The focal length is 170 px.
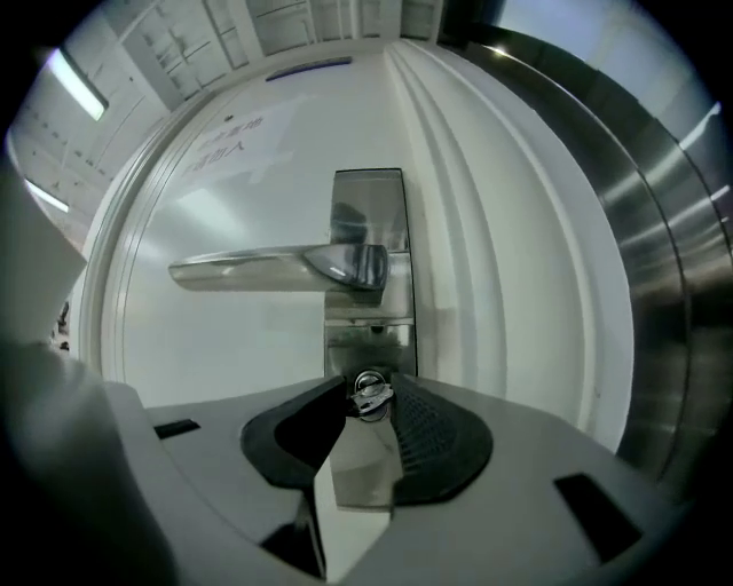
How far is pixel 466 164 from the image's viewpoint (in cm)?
11.6

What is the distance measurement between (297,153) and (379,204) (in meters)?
0.143

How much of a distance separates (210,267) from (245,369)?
10.3 centimetres

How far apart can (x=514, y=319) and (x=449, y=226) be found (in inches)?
2.99

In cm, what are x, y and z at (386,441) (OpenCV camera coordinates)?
(1.3, 11.1, 10.3)

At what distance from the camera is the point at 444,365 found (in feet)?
0.350

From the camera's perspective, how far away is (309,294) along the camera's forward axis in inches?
5.41

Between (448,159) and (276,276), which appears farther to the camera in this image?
(448,159)

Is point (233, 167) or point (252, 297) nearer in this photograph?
point (252, 297)

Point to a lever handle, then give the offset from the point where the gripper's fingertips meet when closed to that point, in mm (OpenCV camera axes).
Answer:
[265, 269], offset (-39, -63, -36)

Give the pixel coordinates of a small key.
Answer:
(369, 395)

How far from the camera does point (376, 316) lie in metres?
0.120

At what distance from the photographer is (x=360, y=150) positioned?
0.554 ft

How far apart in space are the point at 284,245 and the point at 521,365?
0.672ft

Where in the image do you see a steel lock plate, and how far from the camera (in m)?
(369, 205), 0.145 m

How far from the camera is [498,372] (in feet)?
0.278

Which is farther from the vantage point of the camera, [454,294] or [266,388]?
[266,388]

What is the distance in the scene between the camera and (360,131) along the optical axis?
17.8 centimetres

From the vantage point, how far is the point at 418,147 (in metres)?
0.147

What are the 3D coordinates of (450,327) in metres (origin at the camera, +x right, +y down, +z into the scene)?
(0.053, 0.024, 0.104)
